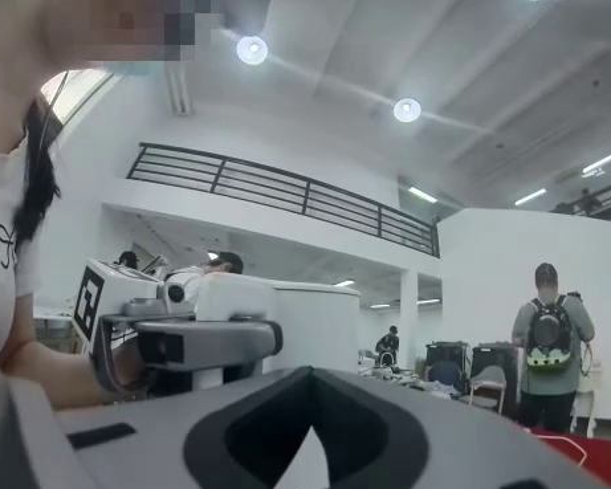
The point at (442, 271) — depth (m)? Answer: 3.33 metres
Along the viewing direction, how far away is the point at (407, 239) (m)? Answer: 3.60 metres
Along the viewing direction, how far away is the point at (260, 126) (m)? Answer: 3.49 metres
